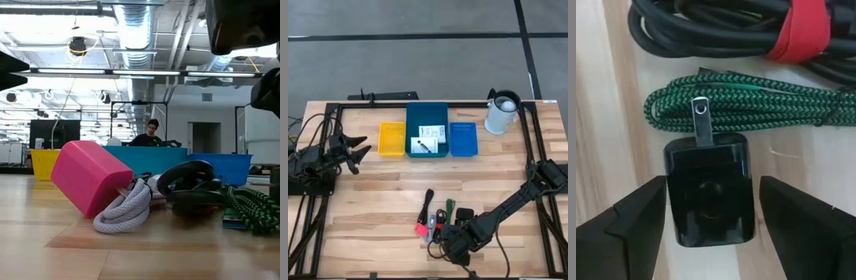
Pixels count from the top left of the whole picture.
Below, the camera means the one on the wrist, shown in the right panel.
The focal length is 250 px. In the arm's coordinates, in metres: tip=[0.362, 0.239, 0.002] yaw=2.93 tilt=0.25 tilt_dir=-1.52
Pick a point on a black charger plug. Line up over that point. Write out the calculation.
Black charger plug: at (709, 186)
Where the gripper would land: (714, 185)
Offset right in the picture ~ -0.003 m
Offset up in the picture ~ 0.003 m
Picture right, in the arm's axes = (cos(yaw), sin(yaw)) = (cos(2.93), sin(2.93)) = (-0.978, 0.210)
Picture up, in the arm's axes = (-sin(yaw), cos(yaw)) = (-0.210, -0.978)
Move = offset right * picture right + offset up * picture up = -0.003 * (-0.978, 0.210) + 0.003 * (-0.210, -0.978) = (0.002, -0.004) m
Goal = tip + move = (0.362, 0.239) + (0.002, -0.004) = (0.364, 0.235) m
Length of the move = sqrt(0.002**2 + (-0.004)**2) = 0.004 m
Lined up already (within 0.02 m)? 0.004 < 0.02, so yes
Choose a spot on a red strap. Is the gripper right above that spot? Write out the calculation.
Red strap: at (798, 24)
Where the gripper would land: (714, 185)
Offset right in the picture ~ 0.028 m
Offset up in the picture ~ 0.062 m
Picture right, in the arm's axes = (cos(yaw), sin(yaw)) = (cos(2.93), sin(2.93)) = (-0.978, 0.210)
Picture up, in the arm's axes = (-sin(yaw), cos(yaw)) = (-0.210, -0.978)
Move = offset right * picture right + offset up * picture up = 0.028 * (-0.978, 0.210) + 0.062 * (-0.210, -0.978) = (-0.040, -0.055) m
Goal = tip + move = (0.362, 0.239) + (-0.040, -0.055) = (0.322, 0.184) m
Length of the move = sqrt((-0.040)**2 + (-0.055)**2) = 0.068 m
Lined up (within 0.02 m)? 0.068 >= 0.02, so no
